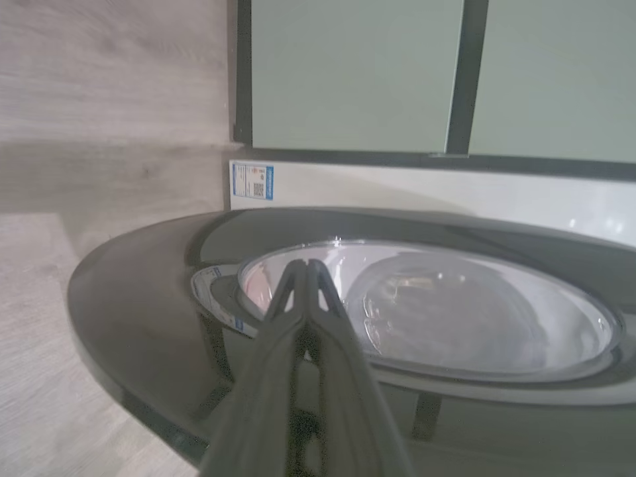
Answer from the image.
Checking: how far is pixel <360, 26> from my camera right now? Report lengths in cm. 48.7
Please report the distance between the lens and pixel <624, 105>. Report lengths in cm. 37.6
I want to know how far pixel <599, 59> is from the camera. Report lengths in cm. 37.7
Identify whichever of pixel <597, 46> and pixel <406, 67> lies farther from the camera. pixel <406, 67>
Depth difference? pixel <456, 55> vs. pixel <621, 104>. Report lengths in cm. 7.7
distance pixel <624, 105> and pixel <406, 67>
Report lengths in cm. 27.3
